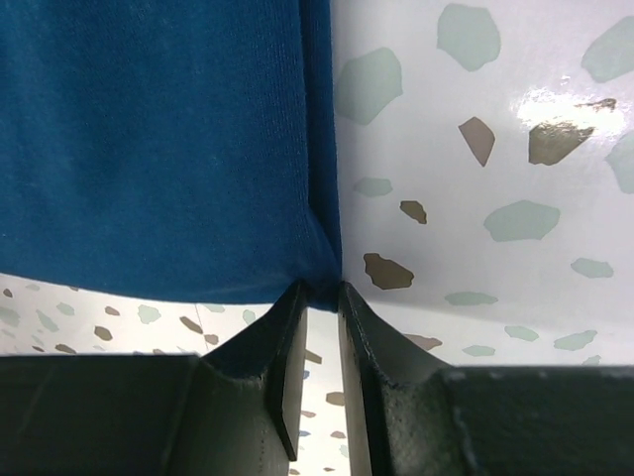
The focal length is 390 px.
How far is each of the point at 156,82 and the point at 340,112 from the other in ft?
0.162

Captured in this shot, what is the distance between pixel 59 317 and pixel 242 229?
7.10 inches

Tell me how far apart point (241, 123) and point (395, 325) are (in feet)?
0.320

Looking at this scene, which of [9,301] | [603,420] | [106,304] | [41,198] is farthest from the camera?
[9,301]

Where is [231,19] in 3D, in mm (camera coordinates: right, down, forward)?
(-21, -51, 87)

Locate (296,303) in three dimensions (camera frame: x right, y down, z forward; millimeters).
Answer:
(-9, 18, 119)

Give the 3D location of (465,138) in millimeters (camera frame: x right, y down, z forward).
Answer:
(37, -28, 102)

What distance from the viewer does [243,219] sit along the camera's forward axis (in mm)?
125

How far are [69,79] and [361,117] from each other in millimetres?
80

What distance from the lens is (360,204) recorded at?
12.5 centimetres

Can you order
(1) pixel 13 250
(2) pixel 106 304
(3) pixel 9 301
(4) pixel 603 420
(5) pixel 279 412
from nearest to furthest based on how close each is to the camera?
(4) pixel 603 420 < (5) pixel 279 412 < (1) pixel 13 250 < (2) pixel 106 304 < (3) pixel 9 301

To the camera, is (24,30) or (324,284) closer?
(24,30)

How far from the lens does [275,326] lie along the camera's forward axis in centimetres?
9.8

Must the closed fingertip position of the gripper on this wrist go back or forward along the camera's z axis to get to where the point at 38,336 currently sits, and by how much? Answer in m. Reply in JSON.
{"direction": "forward", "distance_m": 0.114}

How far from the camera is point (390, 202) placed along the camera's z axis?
0.121 m

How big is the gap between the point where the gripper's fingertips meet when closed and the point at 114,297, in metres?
0.122

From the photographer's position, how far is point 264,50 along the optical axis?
90 millimetres

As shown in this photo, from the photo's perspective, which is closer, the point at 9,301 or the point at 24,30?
the point at 24,30

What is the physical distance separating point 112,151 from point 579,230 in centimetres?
14.0

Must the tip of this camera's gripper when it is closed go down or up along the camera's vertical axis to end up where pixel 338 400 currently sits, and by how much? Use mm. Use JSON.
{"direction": "down", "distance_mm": 65}

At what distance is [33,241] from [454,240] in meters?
0.160

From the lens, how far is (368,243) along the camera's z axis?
134 mm

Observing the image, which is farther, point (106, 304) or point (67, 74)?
point (106, 304)

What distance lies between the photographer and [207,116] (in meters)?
0.105

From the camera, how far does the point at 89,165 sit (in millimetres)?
123

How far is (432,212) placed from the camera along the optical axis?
11.9cm

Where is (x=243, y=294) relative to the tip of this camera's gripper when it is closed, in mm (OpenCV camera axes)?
(-31, 2, 6)
